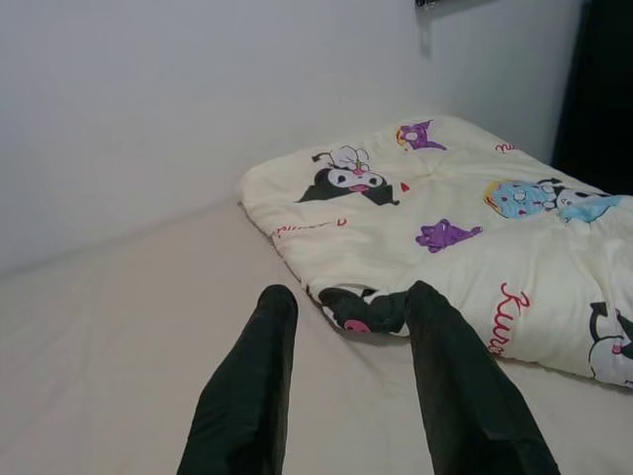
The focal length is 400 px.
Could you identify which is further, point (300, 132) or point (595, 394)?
point (300, 132)

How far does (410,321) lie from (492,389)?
3.7 cm

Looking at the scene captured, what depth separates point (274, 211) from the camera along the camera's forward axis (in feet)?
2.671

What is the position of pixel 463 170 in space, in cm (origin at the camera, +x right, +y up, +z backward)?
(30.7, 14.3, -86.7)

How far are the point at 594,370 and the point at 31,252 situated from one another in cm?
102.1

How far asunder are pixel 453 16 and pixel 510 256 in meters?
0.710

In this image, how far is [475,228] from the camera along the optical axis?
0.697 m

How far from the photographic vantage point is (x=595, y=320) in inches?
18.06

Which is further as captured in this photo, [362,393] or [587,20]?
[587,20]

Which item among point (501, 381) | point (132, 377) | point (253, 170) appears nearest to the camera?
point (501, 381)

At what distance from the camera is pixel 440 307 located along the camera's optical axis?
0.091 meters

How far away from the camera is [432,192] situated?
0.808 meters

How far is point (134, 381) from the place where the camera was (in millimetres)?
597

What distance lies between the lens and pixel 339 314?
0.574 metres

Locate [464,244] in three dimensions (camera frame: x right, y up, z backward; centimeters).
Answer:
(20.3, -1.1, -57.0)

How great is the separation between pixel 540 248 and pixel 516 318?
117mm

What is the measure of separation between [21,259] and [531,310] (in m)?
0.966

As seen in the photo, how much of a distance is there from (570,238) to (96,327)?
0.765 meters

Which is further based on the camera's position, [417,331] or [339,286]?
[339,286]

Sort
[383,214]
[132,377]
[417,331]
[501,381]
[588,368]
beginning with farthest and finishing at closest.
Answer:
[383,214], [132,377], [588,368], [417,331], [501,381]

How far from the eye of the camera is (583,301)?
0.471 m

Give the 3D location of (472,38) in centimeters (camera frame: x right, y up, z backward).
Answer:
(38.4, 50.3, -101.5)

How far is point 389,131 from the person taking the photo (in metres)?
0.990
